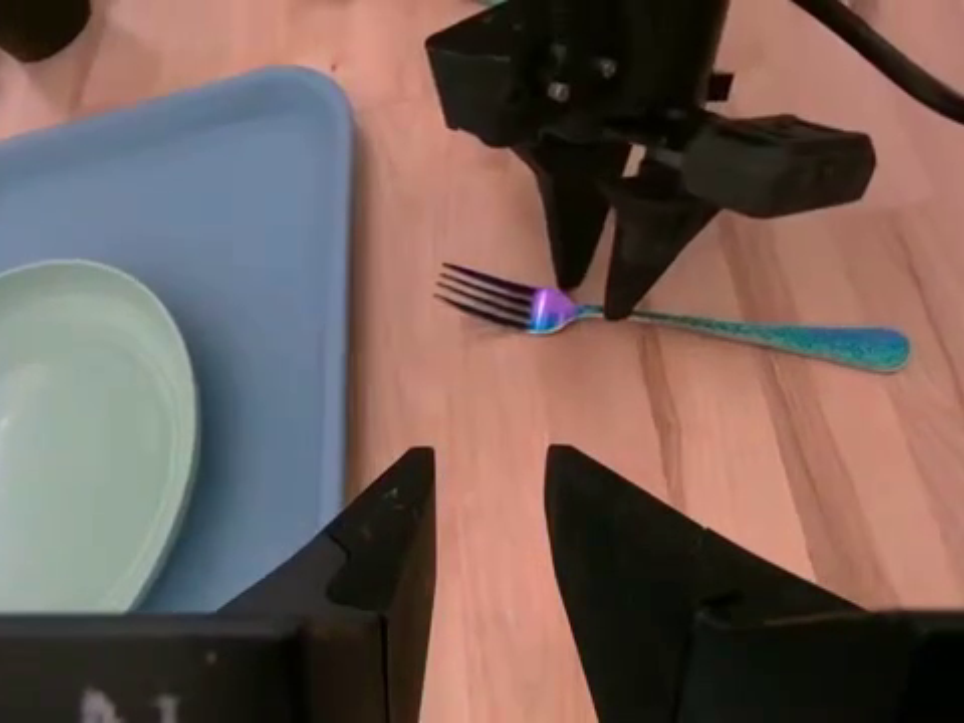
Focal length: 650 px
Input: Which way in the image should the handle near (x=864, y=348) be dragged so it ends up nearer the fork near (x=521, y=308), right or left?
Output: Left
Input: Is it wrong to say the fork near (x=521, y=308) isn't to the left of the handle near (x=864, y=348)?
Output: Yes
